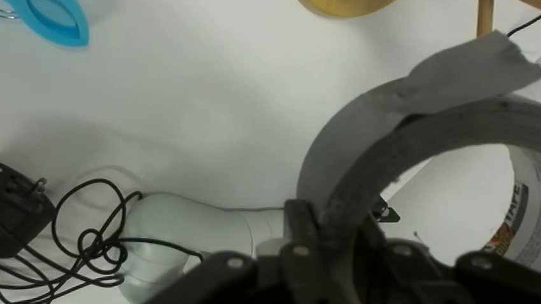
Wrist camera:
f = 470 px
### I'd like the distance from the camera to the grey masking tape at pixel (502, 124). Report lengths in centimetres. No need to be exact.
13 centimetres

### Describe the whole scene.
A dark gripper at the bottom edge is holding a large roll of grey tape with a loose end. Below it is a white surface with a tangled black cord, a pale rounded object and a bright blue item. Part of a yellowish object shows at the top.

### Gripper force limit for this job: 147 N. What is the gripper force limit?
The gripper force limit is 147 N.

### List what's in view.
Tape roll, gripper, black cord, pale rounded object, blue item, yellowish object, black object

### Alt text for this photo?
A gripper holds a roll of grey tape above a white surface with a black cord and other items on it.

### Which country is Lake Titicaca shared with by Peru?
Peru shares Lake Titicaca with Bolivia.

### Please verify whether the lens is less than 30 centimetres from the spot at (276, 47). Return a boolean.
false

